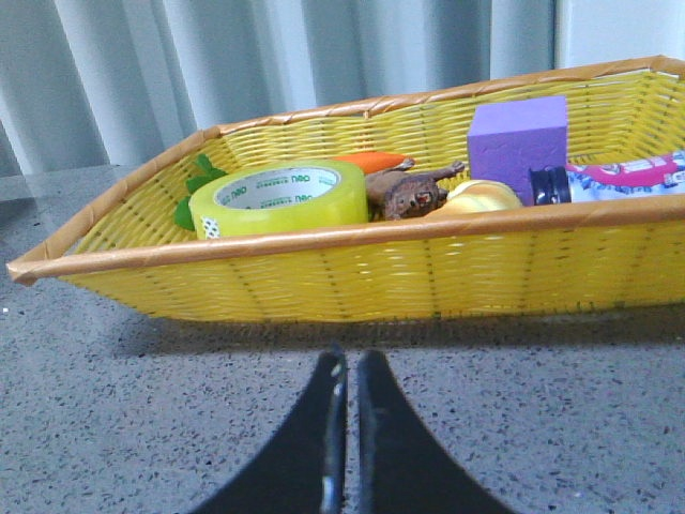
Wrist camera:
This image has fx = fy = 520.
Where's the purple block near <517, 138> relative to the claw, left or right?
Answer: Right, I think.
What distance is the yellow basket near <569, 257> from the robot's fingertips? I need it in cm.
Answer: Approximately 13.9 cm.
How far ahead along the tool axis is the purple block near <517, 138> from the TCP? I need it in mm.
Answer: The purple block near <517, 138>: 236 mm.
